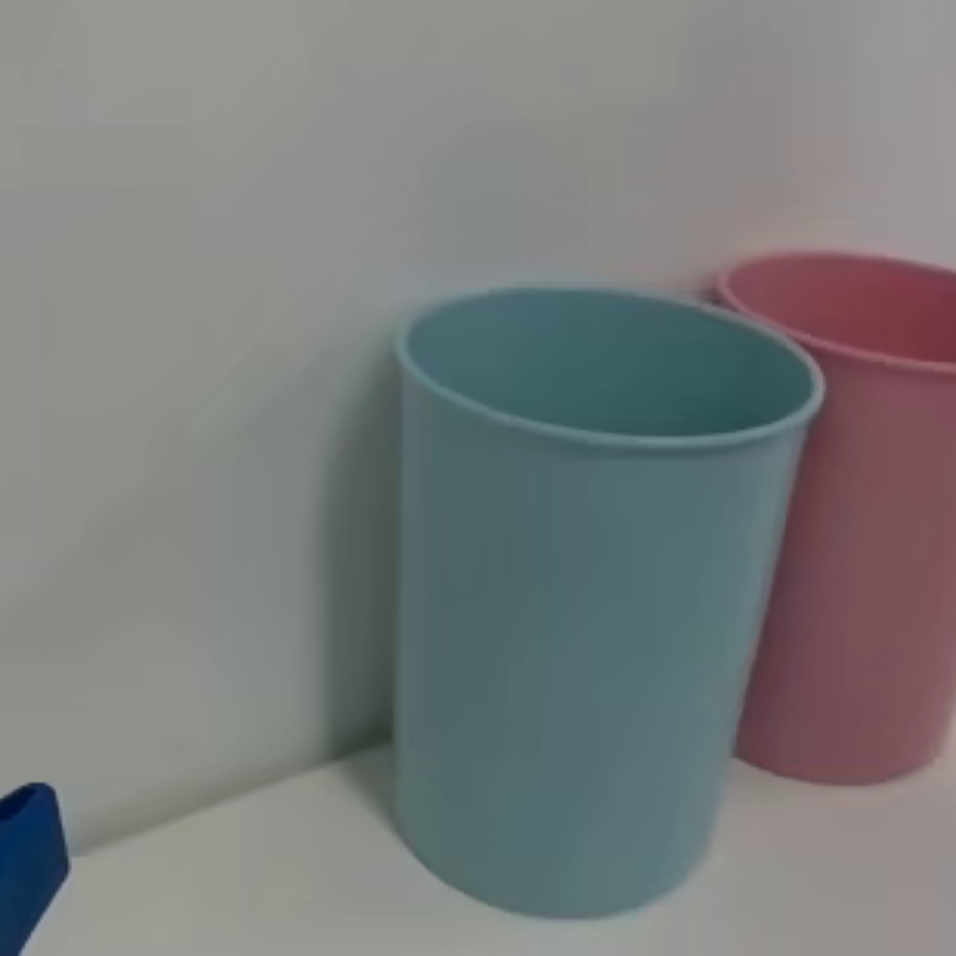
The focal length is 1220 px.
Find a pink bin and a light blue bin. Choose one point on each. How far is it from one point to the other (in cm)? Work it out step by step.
Pink bin: pixel (932, 422), depth ≈ 50.5 cm
Light blue bin: pixel (586, 539), depth ≈ 42.5 cm
Difference in the image plane ≈ 15.4 cm
Depth difference = 50.5 - 42.5 = 8.0 cm
Total distance = √(difference in the image plane² + depth difference²) = √(15.4² + 8.0²) = 17.4 cm
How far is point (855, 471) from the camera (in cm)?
51.8
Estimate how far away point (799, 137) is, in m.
0.588
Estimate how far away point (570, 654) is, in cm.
44.5
